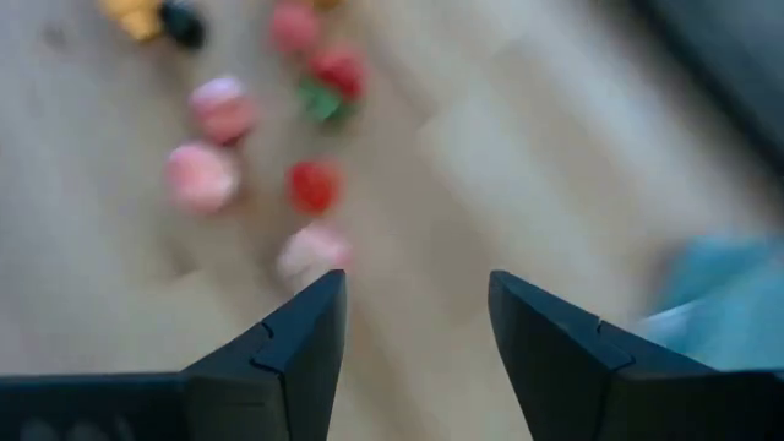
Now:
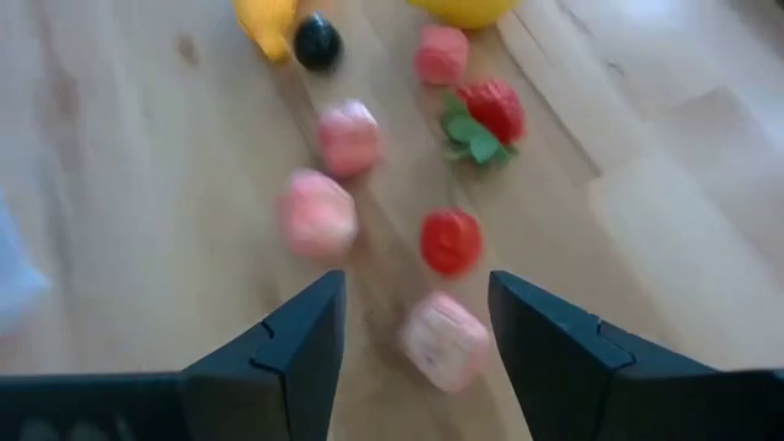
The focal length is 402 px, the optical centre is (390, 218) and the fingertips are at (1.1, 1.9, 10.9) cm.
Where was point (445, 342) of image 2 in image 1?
[317, 261]
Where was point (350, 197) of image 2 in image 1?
[231, 160]
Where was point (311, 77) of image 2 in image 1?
[181, 55]
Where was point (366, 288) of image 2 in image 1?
[252, 230]
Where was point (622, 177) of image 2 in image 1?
[450, 119]
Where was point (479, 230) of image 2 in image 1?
[339, 175]
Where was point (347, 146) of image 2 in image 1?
[219, 117]
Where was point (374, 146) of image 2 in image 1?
[247, 114]
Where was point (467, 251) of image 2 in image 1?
[330, 193]
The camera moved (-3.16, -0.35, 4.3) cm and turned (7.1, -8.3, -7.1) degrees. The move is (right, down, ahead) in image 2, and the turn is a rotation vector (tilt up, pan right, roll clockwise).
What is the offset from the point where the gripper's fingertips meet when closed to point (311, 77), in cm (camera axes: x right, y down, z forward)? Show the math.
Same point in image 1: (181, 55)
Lens distortion: small
Without the rotation = (181, 55) rotated by (-7.1, 8.3, 7.1) degrees = (273, 99)
Disparity in x = 273 - 311 = -38 px
Pixels from centre = 273 - 390 = -117 px
Depth = (focal length · move right - pixels from centre · move ahead) / disparity = (402 · (-3.16) - (-117) · 4.3) / (-38) = (-1270.32 - (-503.1)) / (-38) = -767.22 / (-38) = 20.2 cm
Right of the camera = (x - centre x) · depth / focal length = (311 - 390) · 20.2 / 402 = -4.0 cm
Down from the camera = (y - centre y) · depth / focal length = (77 - 218) · 20.2 / 402 = -7.1 cm
From the fingertips = (right, down, depth) - fingertips = (-4.0, -7.1, 20.2) - (1.1, 1.9, 10.9) = (-5.1, -9.0, 9.3) cm
Between the fingers? no
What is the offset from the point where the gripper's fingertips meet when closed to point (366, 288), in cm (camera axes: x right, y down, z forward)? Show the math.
Same point in image 1: (252, 230)
Lens distortion: small
Without the rotation = (252, 230) rotated by (-7.1, 8.3, 7.1) degrees = (310, 266)
Disparity in x = 310 - 366 = -56 px
Pixels from centre = 310 - 390 = -80 px
Depth = (focal length · move right - pixels from centre · move ahead) / disparity = (402 · (-3.16) - (-80) · 4.3) / (-56) = (-1270.32 - (-344)) / (-56) = -926.32 / (-56) = 16.5 cm
Right of the camera = (x - centre x) · depth / focal length = (366 - 390) · 16.5 / 402 = -1.0 cm
Down from the camera = (y - centre y) · depth / focal length = (288 - 218) · 16.5 / 402 = 2.9 cm
From the fingertips = (right, down, depth) - fingertips = (-1.0, 2.9, 16.5) - (1.1, 1.9, 10.9) = (-2.1, 1.0, 5.6) cm
Between the fingers? no
